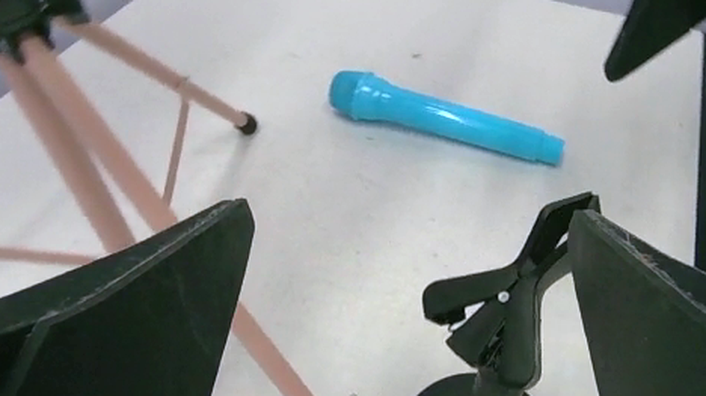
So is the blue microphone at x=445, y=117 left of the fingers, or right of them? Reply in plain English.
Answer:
right
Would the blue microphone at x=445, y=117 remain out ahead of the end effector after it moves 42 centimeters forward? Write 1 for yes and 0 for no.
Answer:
0
